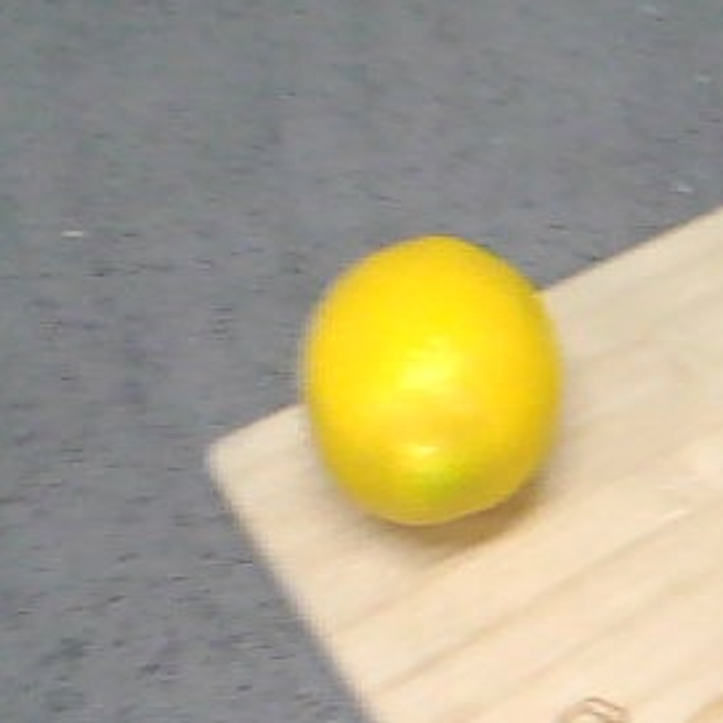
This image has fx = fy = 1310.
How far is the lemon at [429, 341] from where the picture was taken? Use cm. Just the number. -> 30.1
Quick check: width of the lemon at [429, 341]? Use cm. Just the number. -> 6.1
